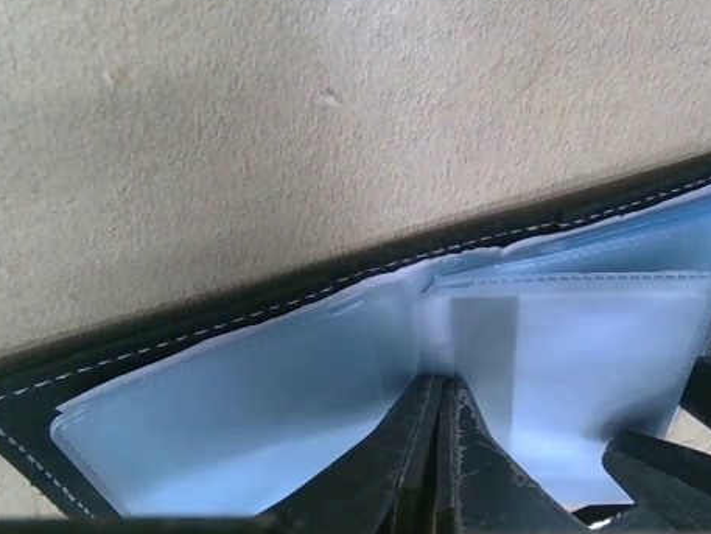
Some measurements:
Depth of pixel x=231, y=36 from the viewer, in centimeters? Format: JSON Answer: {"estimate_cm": 8.7}
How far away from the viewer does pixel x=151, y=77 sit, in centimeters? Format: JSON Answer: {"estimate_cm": 8.9}
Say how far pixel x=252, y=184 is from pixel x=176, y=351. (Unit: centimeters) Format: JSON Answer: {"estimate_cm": 3.1}
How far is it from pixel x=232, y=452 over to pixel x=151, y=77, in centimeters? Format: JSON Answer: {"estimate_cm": 7.4}
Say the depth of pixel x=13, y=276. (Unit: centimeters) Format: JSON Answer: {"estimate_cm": 10.3}
